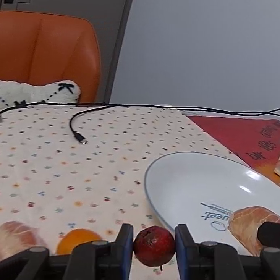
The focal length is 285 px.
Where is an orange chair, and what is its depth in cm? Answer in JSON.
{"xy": [28, 53], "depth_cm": 80.0}
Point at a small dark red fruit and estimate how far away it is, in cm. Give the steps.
Position in the image: (154, 243)
Edges: (145, 265), (163, 228)
Size in the image = sqrt((163 - 145)^2 + (265 - 228)^2) = 41 px
Actual size: about 2.1 cm
Depth = focal length * actual size / size in the image = 285 * 2.1 / 41 = 14.6 cm
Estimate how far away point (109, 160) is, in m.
0.393
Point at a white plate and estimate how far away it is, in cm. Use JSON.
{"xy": [197, 175], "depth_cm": 38.3}
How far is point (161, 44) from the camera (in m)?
1.438
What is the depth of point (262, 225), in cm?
19.9
